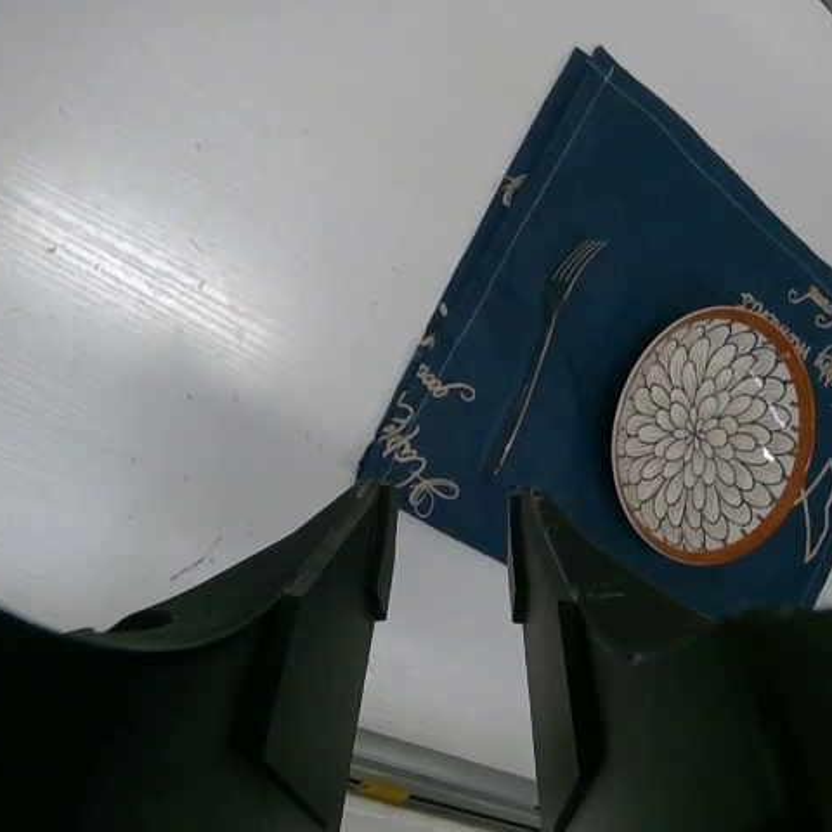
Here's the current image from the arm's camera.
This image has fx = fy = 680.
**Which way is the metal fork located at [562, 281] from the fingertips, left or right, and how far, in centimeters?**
right: 6.8 centimeters

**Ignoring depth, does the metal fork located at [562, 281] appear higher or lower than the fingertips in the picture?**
higher

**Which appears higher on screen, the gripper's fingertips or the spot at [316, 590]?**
the gripper's fingertips

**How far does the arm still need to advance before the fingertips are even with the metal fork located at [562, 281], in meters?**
approximately 0.320 meters

